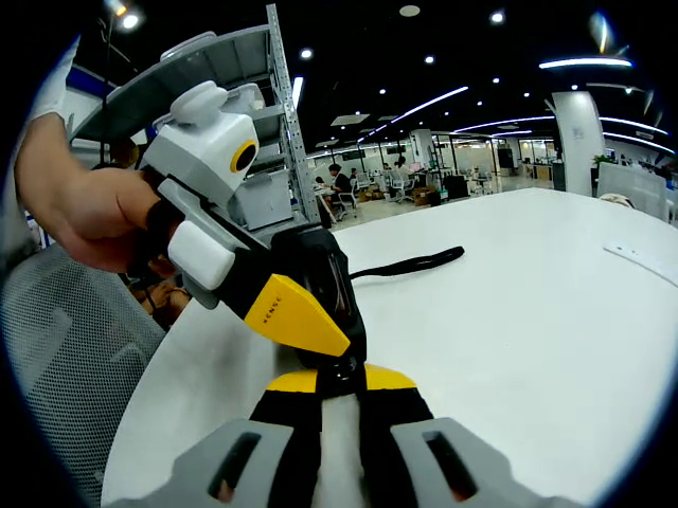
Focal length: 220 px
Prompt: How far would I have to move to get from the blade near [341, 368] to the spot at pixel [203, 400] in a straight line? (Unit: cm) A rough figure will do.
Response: 11 cm

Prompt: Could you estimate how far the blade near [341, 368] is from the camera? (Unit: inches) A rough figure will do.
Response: 5 in

